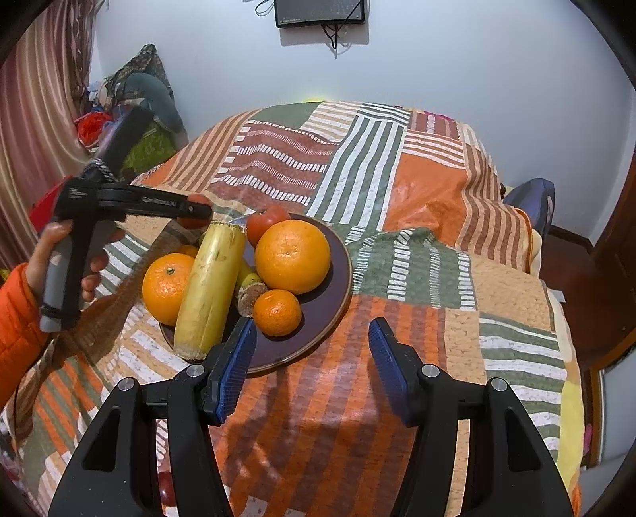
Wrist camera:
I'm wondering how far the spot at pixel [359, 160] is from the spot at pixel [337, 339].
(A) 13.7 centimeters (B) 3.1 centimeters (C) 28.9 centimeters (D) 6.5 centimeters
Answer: (C)
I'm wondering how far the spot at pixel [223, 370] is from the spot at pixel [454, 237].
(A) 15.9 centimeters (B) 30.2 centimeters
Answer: (B)
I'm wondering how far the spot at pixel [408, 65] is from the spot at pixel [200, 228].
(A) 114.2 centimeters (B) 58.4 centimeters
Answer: (A)
